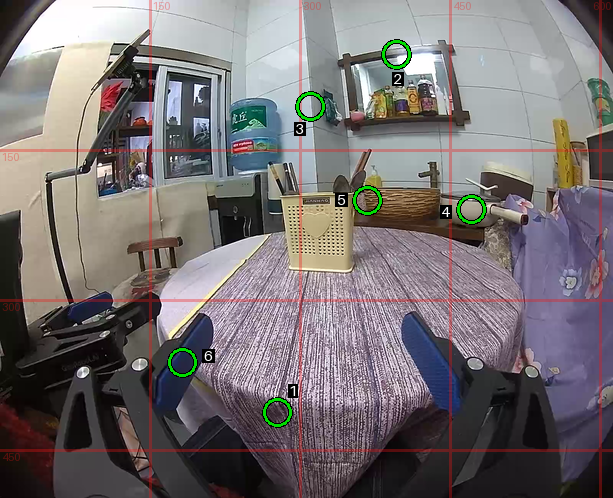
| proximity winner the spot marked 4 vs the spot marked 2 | the spot marked 4 |
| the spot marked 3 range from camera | 1.049 meters |
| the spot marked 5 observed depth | 1.056 meters |
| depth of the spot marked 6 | 0.077 meters |
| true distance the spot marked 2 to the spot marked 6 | 1.628 meters |
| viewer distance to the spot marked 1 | 0.180 meters |
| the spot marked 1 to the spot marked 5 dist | 1.002 meters |
